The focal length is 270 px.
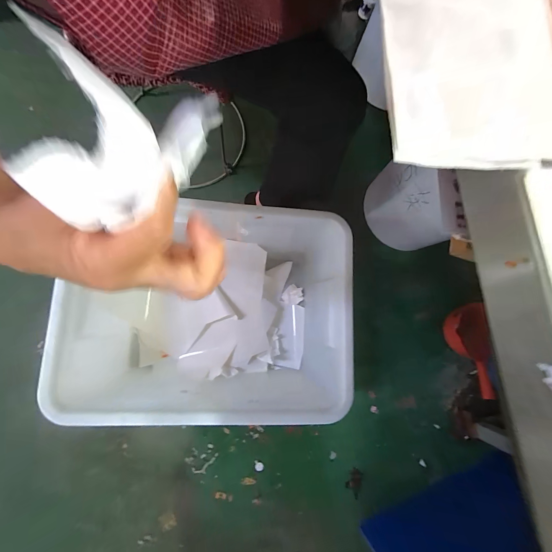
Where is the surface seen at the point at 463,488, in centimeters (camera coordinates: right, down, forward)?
(52.7, 59.7, 76.5)

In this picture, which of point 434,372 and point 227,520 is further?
point 434,372

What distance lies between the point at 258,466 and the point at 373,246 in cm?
76.3

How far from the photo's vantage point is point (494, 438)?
2.469ft

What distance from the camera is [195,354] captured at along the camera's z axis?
72.6 cm

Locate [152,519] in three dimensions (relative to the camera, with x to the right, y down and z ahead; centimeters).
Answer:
(-32.4, 64.2, 71.7)

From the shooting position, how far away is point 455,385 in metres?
0.862

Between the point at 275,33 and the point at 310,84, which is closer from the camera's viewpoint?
the point at 275,33

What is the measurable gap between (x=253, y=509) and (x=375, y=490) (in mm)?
355

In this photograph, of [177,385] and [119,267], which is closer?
[119,267]

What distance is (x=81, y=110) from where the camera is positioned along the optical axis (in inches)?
35.86

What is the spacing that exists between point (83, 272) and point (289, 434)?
79.6 centimetres

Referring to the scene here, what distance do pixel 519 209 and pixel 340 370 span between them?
0.456 m

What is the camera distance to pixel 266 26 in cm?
32.1

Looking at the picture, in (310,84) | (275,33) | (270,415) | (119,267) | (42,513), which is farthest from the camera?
(42,513)

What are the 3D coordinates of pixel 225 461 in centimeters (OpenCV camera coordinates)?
(-13.9, 51.2, 75.1)

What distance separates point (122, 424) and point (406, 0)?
0.627m

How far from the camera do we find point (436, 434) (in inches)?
32.83

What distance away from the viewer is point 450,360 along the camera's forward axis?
0.890 meters

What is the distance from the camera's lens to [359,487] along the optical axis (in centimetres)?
79.2

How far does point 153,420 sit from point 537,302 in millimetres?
557

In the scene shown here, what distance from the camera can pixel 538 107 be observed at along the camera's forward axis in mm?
177

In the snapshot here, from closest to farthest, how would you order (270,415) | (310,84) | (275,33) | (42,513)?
(275,33) → (310,84) → (270,415) → (42,513)
